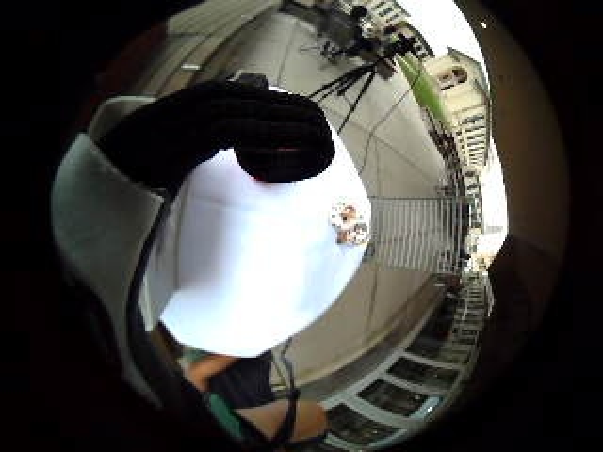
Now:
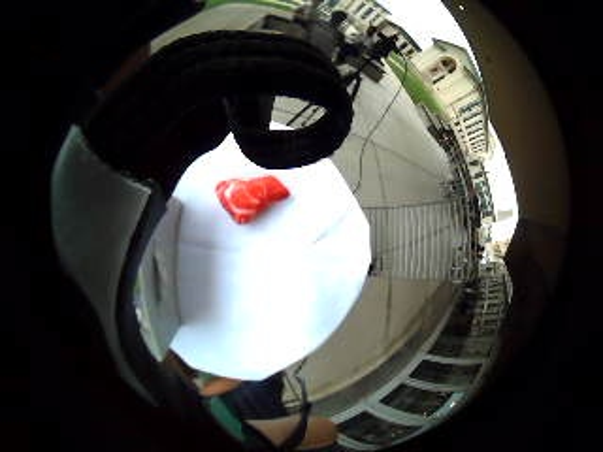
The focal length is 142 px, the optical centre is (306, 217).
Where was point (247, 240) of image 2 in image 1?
[260, 200]
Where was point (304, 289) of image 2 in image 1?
[308, 257]
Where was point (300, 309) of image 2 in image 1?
[302, 278]
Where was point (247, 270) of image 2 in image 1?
[256, 231]
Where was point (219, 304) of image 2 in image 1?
[222, 265]
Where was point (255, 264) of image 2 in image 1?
[264, 226]
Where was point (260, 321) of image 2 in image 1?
[263, 286]
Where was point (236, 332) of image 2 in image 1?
[236, 298]
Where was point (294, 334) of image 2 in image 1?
[294, 304]
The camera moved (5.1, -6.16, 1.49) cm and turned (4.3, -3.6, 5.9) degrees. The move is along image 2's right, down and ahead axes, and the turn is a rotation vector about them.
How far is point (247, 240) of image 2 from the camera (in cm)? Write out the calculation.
Same point in image 1: (260, 200)
Lens distortion: small
Without the rotation = (260, 200) rotated by (-4.3, 3.6, -5.9) degrees = (269, 215)
Shift in y = 215 - 240 = -25 px
Pixels from centre = 215 - 217 = -2 px
Depth = (focal length · move down - pixels from centre · move ahead) / shift = (142 · (-6.16) - (-2) · 1.49) / (-25) = (-874.72 - (-2.98)) / (-25) = -871.74 / (-25) = 34.9 cm
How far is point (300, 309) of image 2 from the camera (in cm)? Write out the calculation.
Same point in image 1: (302, 278)
Lens distortion: too large to triangulate
Depth ≈ 36.9 cm
